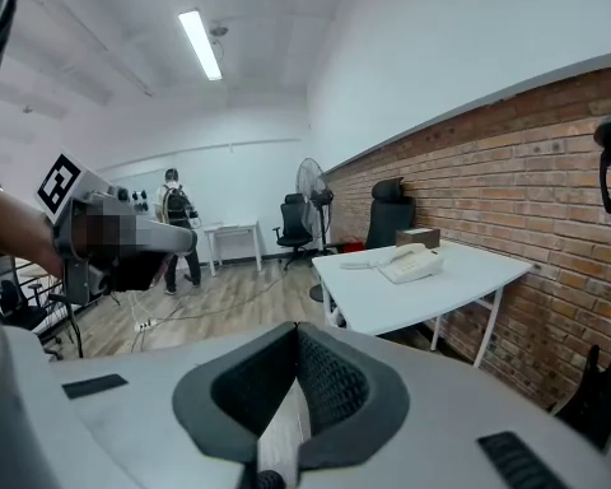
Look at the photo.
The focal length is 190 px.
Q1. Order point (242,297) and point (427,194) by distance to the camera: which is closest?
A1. point (427,194)

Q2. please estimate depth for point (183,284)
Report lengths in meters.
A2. 2.63

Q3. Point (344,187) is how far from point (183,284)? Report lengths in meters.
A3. 2.78

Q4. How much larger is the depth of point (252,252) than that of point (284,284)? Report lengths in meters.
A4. 0.98

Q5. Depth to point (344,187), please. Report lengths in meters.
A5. 2.55

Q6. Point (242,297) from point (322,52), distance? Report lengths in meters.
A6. 3.40

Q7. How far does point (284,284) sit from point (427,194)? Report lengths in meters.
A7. 1.91

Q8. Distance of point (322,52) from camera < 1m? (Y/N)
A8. N

